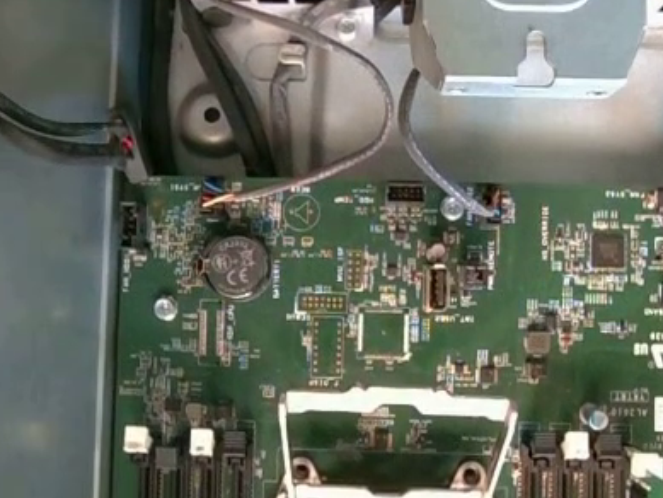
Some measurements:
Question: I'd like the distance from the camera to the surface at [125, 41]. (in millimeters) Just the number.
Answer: 229

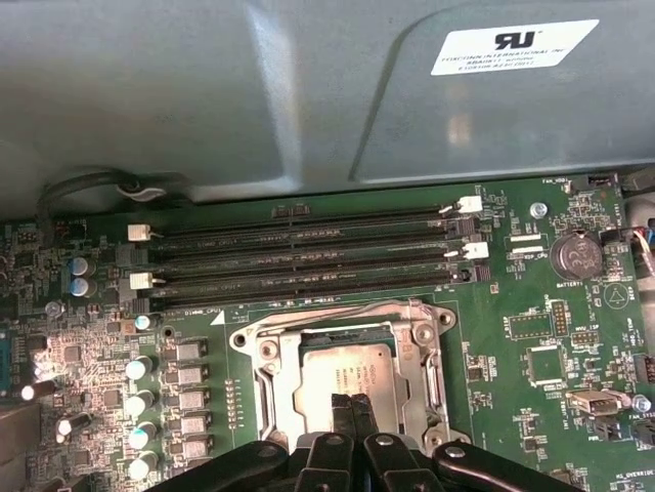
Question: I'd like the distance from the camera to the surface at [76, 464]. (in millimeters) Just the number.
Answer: 174

